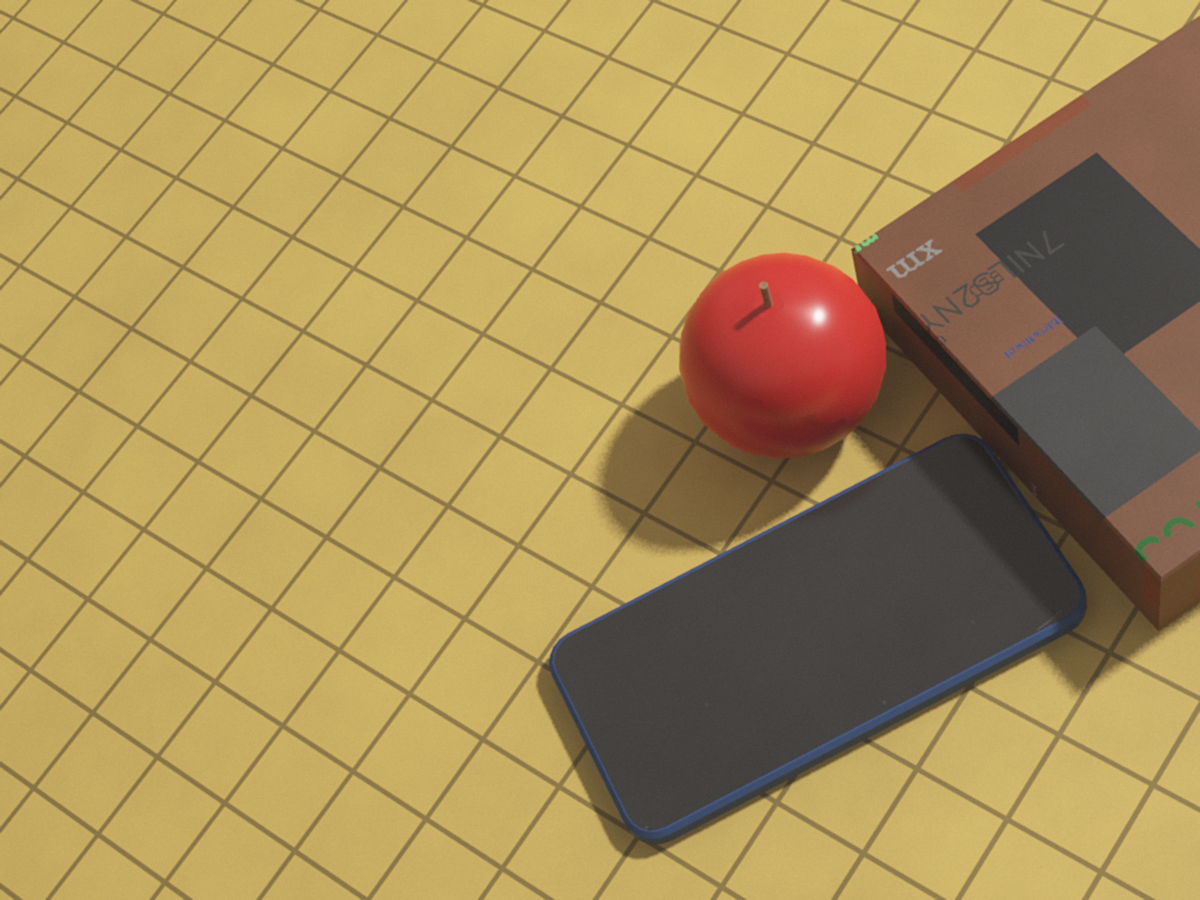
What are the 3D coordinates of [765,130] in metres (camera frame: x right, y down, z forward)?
(0.056, -0.108, 0.698)

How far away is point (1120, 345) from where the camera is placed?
0.591m

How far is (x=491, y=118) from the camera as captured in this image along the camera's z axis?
0.727 metres

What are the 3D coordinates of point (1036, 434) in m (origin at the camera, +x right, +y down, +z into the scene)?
(0.123, -0.004, 0.583)

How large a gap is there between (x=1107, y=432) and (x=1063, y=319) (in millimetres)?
40

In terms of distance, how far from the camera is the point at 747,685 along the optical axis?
593 millimetres

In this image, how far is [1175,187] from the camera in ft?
2.009

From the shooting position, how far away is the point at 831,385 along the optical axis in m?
0.593

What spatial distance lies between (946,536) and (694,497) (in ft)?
0.263

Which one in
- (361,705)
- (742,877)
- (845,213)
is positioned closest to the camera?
(742,877)

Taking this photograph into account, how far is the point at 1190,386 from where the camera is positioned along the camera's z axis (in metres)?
0.580

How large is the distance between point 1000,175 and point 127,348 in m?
0.301

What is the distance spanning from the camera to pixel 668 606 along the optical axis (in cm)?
61.0

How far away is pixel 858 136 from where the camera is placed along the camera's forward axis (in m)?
0.689

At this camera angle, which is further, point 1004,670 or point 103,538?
point 103,538

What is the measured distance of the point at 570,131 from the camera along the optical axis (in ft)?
2.350

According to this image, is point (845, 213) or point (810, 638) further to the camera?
point (845, 213)

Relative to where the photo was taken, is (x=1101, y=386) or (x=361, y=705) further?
(x=361, y=705)

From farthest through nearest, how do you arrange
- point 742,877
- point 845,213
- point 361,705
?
point 845,213
point 361,705
point 742,877

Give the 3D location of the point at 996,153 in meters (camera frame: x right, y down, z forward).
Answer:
(0.121, -0.091, 0.632)

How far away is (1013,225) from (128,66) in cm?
34.9

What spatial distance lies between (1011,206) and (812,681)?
15.7 cm

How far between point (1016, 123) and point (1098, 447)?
0.482 ft
